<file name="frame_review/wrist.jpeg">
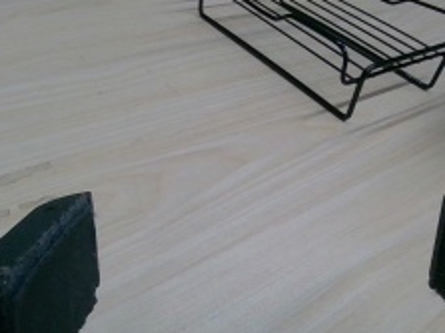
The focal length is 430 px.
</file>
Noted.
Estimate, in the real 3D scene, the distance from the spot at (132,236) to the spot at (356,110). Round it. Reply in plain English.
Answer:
0.20 m or so.
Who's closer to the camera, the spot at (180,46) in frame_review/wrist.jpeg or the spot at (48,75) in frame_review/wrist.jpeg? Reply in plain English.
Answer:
The closer one is the spot at (48,75) in frame_review/wrist.jpeg.
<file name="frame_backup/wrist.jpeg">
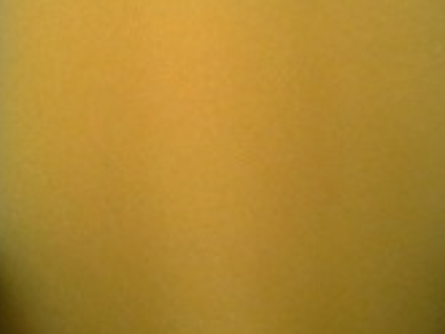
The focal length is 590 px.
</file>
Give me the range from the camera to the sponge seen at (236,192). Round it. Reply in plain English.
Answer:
0.07 m from the camera.
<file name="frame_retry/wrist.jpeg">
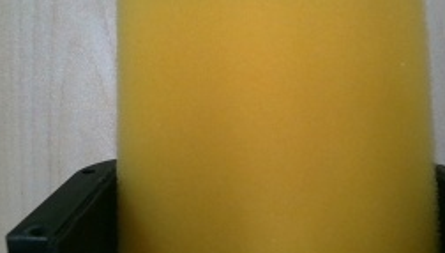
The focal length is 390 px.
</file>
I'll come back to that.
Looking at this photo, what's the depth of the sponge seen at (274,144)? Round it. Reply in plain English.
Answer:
I'd estimate 0.07 m.
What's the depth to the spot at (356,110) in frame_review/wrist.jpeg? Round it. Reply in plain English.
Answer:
The spot at (356,110) in frame_review/wrist.jpeg sits about 0.33 m away.
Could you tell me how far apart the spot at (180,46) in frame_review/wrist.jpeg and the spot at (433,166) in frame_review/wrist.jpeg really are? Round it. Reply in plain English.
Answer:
Close to 0.22 m.
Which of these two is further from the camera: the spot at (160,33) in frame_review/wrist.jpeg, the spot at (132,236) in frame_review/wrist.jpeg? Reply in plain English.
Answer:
I'd go with the spot at (160,33) in frame_review/wrist.jpeg.
